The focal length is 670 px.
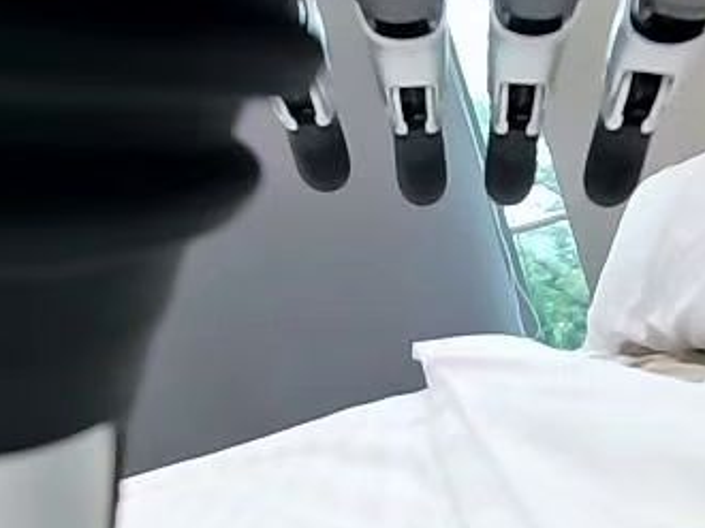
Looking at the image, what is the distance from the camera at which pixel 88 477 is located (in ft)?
0.220

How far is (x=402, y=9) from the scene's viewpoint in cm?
13.0

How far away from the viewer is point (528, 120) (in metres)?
0.170

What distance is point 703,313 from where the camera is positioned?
665 mm

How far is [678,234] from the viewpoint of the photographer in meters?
0.720

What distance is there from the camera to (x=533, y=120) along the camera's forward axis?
17.0 centimetres

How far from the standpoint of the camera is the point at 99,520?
0.070m

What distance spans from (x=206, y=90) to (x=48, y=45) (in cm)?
1.2

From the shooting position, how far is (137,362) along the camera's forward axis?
0.067m

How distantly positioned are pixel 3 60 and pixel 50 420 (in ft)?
0.097

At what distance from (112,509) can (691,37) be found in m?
0.118

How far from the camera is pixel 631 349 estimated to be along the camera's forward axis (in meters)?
0.846

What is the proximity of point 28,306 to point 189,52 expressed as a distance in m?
0.024

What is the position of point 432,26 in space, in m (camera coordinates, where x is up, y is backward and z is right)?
(0.049, -0.143, 0.017)

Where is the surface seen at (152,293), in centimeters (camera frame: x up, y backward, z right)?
(-0.3, -6.4, -1.8)

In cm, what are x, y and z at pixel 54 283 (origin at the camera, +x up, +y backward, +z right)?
(-0.2, -5.7, -2.3)
